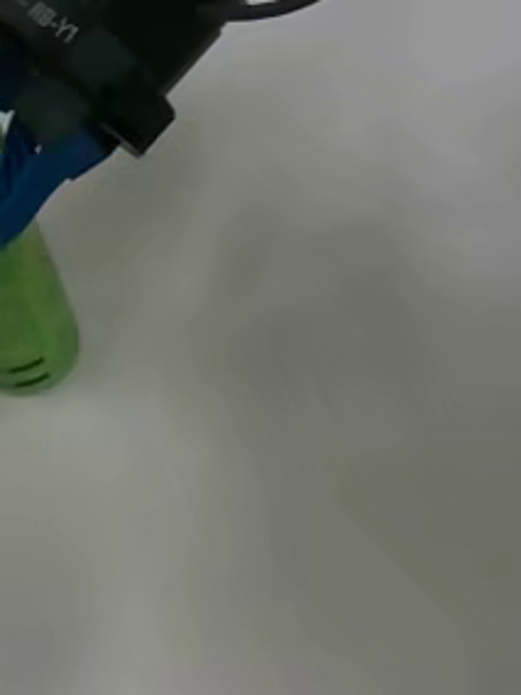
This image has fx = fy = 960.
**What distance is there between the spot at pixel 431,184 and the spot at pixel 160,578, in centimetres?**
28.8 centimetres

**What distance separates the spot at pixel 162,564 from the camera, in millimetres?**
446 millimetres

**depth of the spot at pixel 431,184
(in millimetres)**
585 millimetres

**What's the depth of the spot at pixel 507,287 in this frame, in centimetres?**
53.4 centimetres

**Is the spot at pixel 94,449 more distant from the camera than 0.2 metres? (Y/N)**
Y

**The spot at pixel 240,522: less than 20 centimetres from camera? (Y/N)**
N

